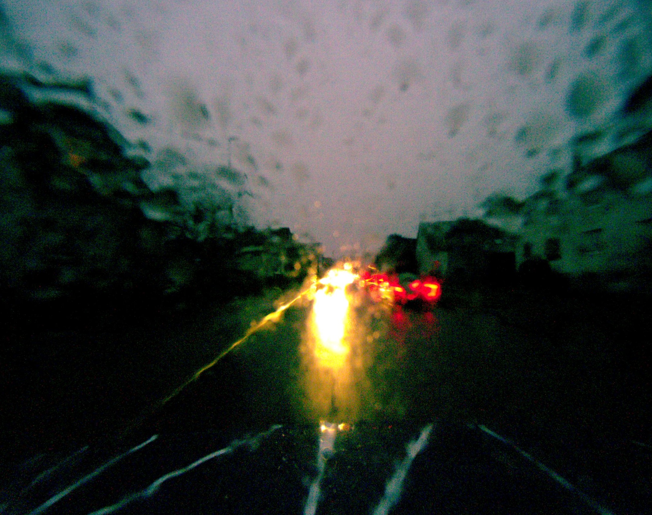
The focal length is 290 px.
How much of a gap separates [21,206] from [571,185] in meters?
27.5

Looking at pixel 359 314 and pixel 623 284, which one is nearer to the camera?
pixel 359 314

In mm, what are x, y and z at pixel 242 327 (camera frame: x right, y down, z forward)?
(-2484, 2107, 8683)

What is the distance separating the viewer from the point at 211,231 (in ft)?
43.7

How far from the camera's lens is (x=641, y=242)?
14.5 m

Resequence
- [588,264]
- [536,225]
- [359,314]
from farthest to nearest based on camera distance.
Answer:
[536,225], [588,264], [359,314]

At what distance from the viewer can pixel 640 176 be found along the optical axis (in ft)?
48.0

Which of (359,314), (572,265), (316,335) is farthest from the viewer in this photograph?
(572,265)

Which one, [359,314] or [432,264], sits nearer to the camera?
[359,314]

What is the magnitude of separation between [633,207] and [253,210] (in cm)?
1898

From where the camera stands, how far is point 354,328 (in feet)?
28.7

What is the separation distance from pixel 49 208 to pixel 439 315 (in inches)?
538

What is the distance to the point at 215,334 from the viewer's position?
7.89 meters

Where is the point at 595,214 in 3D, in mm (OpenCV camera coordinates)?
(15926, -2527, 17384)

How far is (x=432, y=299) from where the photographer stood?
38.1 feet

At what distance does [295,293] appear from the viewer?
2308 cm

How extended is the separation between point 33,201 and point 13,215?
0.77 meters

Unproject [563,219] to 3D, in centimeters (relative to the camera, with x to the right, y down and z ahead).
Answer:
(1657, -258, 2054)

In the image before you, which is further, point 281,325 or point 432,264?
point 432,264

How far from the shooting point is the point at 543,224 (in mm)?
22946

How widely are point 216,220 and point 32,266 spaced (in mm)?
6192

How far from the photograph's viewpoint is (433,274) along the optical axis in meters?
39.1

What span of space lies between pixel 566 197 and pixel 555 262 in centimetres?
459
